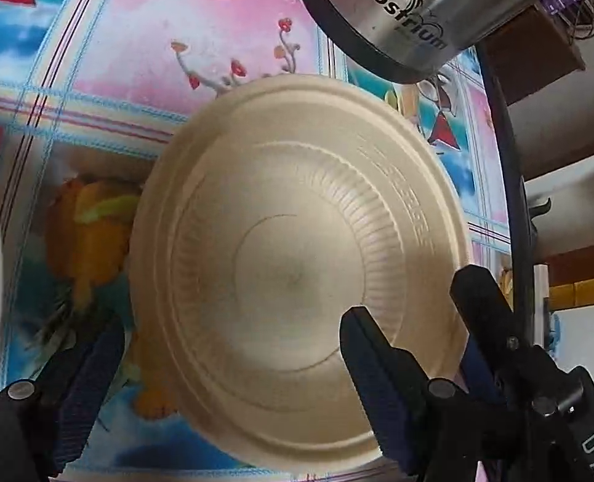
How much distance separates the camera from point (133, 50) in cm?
14.6

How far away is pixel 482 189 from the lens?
0.266 meters

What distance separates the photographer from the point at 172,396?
94 millimetres

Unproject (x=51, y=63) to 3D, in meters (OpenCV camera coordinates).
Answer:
(-0.104, -0.077, 0.125)

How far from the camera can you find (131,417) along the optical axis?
12.2 centimetres

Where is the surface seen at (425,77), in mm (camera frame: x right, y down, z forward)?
(95, -112, 241)

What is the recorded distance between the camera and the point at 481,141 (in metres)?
0.283

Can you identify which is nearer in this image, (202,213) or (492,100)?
(202,213)

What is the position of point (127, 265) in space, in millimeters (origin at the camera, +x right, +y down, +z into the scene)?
(-63, 10, 131)

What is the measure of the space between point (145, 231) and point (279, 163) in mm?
88

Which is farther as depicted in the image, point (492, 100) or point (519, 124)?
point (519, 124)

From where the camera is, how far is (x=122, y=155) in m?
0.137

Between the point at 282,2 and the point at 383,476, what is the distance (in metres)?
0.281

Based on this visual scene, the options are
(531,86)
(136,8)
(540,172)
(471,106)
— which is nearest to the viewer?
(136,8)

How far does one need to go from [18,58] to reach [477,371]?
0.252 metres

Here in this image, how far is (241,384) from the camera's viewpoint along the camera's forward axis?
13.9cm

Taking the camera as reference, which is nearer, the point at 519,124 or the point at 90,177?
the point at 90,177

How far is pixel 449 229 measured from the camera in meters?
0.164

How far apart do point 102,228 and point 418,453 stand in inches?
4.98

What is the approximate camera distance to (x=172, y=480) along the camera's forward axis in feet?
0.407

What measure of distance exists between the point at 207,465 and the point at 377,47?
234 mm

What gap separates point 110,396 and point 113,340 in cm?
3.9

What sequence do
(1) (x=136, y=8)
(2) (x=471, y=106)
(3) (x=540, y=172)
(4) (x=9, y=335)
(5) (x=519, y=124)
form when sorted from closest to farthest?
1. (4) (x=9, y=335)
2. (1) (x=136, y=8)
3. (2) (x=471, y=106)
4. (3) (x=540, y=172)
5. (5) (x=519, y=124)
